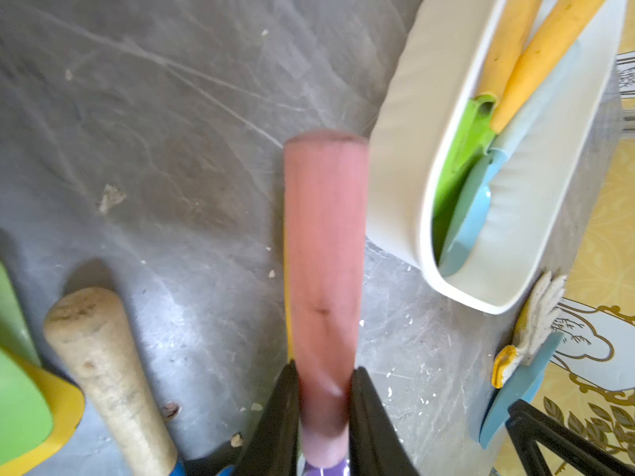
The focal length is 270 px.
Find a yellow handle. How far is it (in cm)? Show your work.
Position in the image: (530, 73)
Endpoints: (527, 48), (553, 68)
Apparent size = sqrt((553 - 527)**2 + (68 - 48)**2) = 33 px
Physical size ~ 2.2 cm
Distance = focal length * physical size / apparent size = 270 * 2.2 / 33 = 18.0 cm
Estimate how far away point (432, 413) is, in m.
0.312
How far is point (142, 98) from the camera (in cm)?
10.5
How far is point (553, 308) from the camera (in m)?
0.485
